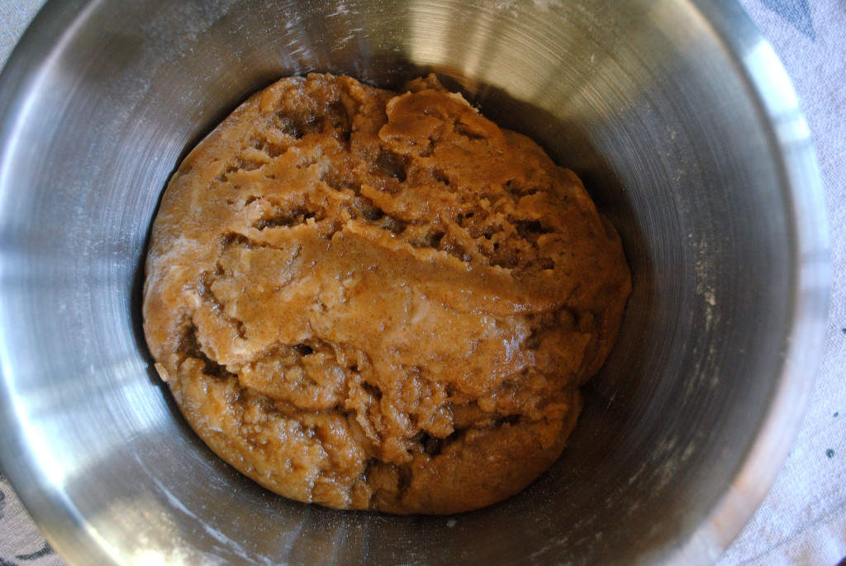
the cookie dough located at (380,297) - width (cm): 14
